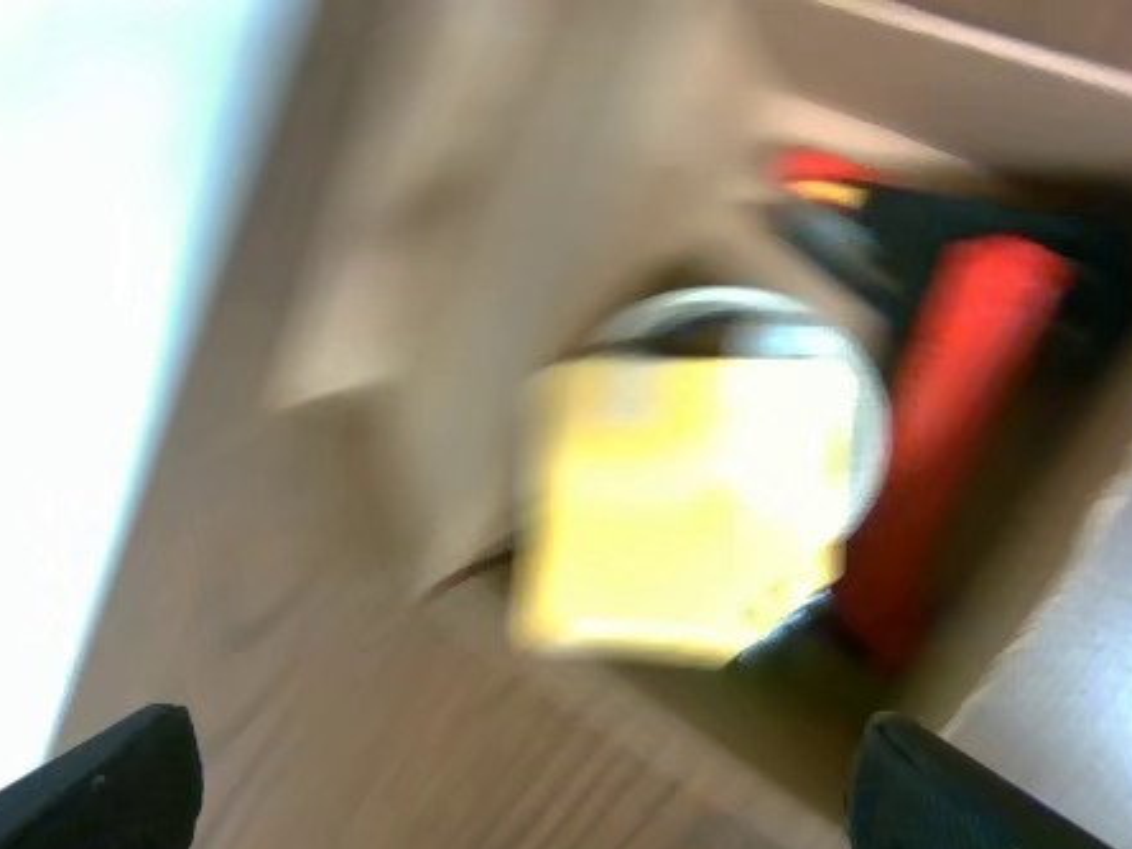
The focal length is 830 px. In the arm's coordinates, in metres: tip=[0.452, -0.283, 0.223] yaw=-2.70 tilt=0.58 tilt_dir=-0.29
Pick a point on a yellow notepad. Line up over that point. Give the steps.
Yellow notepad: at (692, 460)
Spot straight below the gripper: (733, 560)
Error right in the picture ≈ -0.011 m
Error up in the picture ≈ 0.025 m
Picture right, in the arm's axes = (cos(yaw), sin(yaw)) = (cos(-2.70), sin(-2.70)) = (-0.904, -0.427)
Picture up, in the arm's axes = (-sin(yaw), cos(yaw)) = (0.427, -0.904)
Move = error right × picture right + error up × picture up = -0.011 × (-0.904, -0.427) + 0.025 × (0.427, -0.904) = (0.021, -0.018) m
Goal = tip + move = (0.452, -0.283) + (0.021, -0.018) = (0.473, -0.301) m
Distance to move = √(0.021² + (-0.018)²) = 0.028 m
Lined up before the move (within 0.02 m)? 0.028 ≥ 0.02, so no
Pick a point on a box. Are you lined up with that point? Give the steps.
Box: at (669, 87)
Spot straight below the gripper: (733, 560)
Error right in the picture ≈ -0.047 m
Error up in the picture ≈ 0.156 m
Picture right, in the arm's axes = (cos(yaw), sin(yaw)) = (cos(-2.70), sin(-2.70)) = (-0.904, -0.427)
Picture up, in the arm's axes = (-sin(yaw), cos(yaw)) = (0.427, -0.904)
Move = error right × picture right + error up × picture up = -0.047 × (-0.904, -0.427) + 0.156 × (0.427, -0.904) = (0.109, -0.121) m
Goal = tip + move = (0.452, -0.283) + (0.109, -0.121) = (0.561, -0.404) m
Distance to move = √(0.109² + (-0.121)²) = 0.163 m
Lined up (within 0.02 m)? 0.163 ≥ 0.02, so no
